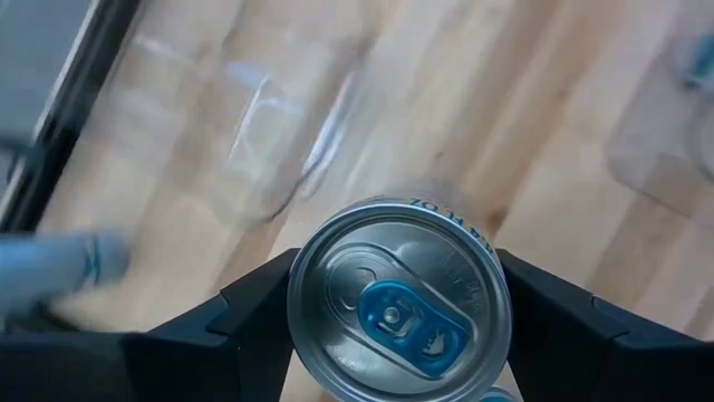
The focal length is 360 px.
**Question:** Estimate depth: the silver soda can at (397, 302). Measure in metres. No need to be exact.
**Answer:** 0.08

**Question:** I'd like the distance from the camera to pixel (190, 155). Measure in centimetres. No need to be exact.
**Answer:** 35

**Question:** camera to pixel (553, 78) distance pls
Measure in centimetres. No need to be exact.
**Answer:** 31

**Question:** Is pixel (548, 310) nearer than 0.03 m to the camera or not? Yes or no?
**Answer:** No.

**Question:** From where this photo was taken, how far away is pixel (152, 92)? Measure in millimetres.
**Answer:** 349

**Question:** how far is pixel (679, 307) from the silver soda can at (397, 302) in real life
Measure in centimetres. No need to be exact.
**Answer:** 36

